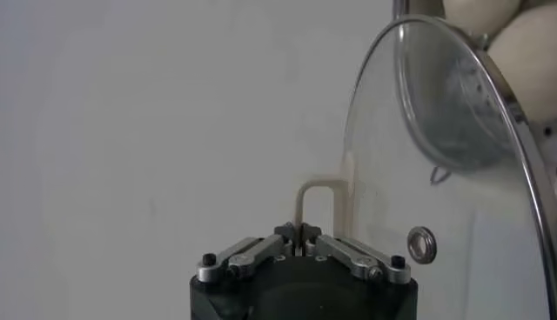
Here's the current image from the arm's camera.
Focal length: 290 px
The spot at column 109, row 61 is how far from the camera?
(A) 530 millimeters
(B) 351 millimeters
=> (A) 530 millimeters
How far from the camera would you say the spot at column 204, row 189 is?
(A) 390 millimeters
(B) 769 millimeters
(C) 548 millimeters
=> (C) 548 millimeters
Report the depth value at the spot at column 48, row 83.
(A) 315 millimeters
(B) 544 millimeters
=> (B) 544 millimeters
